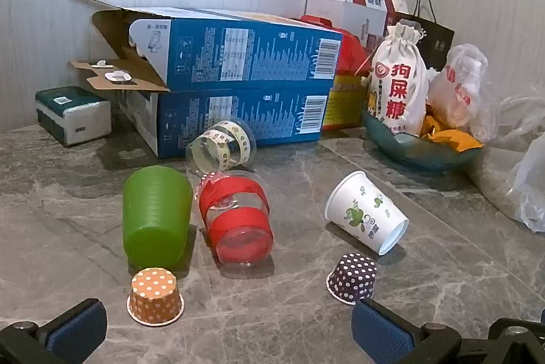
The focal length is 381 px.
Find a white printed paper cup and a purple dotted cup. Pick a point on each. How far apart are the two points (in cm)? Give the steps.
White printed paper cup: at (367, 212), depth ≈ 38.3 cm
Purple dotted cup: at (353, 277), depth ≈ 32.7 cm
Difference across the image ≈ 6.9 cm
Depth difference = 38.3 - 32.7 = 5.6 cm
Distance = √(difference across the image² + depth difference²) = √(6.9² + 5.6²) = 8.9 cm
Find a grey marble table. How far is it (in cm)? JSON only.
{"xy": [254, 343], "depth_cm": 29.1}
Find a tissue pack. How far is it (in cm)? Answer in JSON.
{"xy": [74, 114], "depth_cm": 53.0}
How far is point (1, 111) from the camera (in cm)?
58.6
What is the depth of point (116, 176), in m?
0.489
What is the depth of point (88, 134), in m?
0.563
